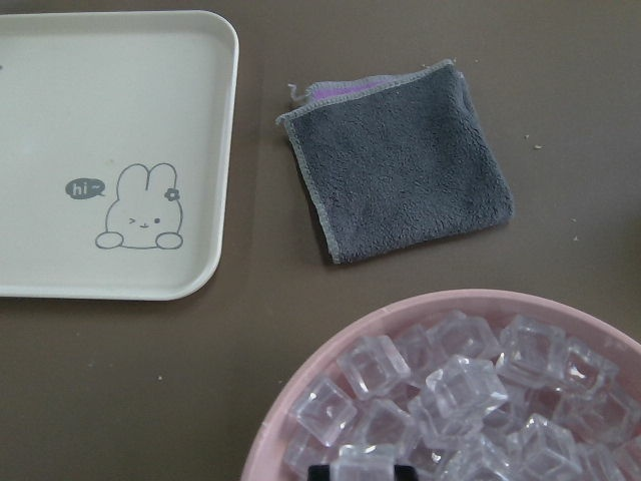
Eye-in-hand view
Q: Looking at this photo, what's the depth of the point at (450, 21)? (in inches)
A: approx. 13.9 in
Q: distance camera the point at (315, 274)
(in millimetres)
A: approx. 302 mm
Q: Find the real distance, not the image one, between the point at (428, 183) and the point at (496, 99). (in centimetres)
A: approx. 8.8 cm
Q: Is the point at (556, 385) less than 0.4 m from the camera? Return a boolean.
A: true
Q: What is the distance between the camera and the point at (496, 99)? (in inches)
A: approx. 13.1 in
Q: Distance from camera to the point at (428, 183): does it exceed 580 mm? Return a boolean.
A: false
